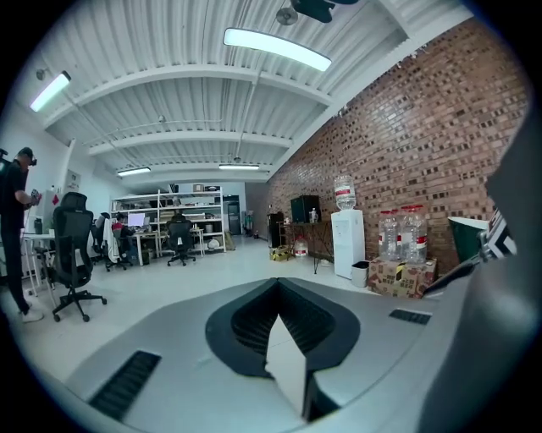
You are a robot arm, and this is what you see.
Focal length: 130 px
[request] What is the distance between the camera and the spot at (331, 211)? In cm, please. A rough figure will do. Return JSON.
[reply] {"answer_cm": 211}
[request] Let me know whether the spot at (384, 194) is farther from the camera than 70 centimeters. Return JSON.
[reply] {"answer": true}
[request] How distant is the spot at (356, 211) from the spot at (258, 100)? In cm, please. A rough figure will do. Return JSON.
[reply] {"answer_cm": 242}
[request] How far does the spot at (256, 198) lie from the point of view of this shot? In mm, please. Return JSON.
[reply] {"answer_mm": 6887}
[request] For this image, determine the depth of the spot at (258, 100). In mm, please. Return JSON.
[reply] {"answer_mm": 1855}
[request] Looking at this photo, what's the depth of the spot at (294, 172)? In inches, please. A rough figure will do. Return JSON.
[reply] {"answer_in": 125}
